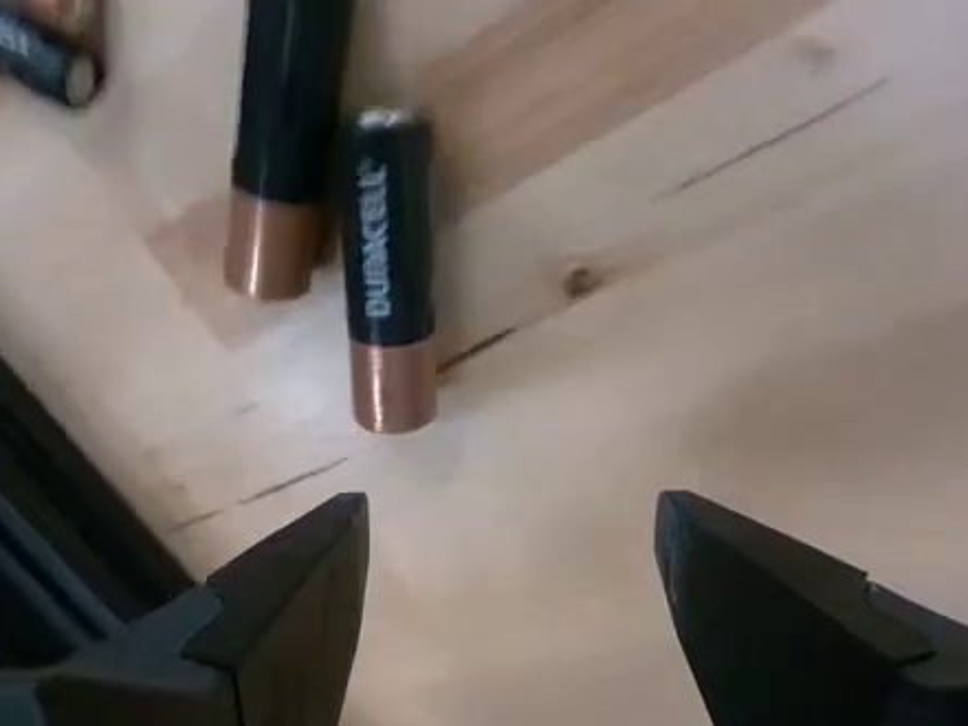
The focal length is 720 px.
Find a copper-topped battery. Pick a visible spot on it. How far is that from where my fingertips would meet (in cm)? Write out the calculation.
Where the fingertips would meet: pixel (523, 526), depth ≈ 11.0 cm
Copper-topped battery: pixel (293, 47), depth ≈ 9.6 cm
Ahead = object depth - fingertip depth = 9.6 - 11.0 = -1.4 cm
Right of the fingertips ≈ -3.2 cm
Down from the fingertips ≈ -6.7 cm
Distance = √(ahead² + right² + down²) = √((-1.4)² + (-3.2)² + (-6.7)²) = 7.6 cm
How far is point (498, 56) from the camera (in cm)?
10.0
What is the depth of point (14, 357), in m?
0.155
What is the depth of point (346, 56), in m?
0.102
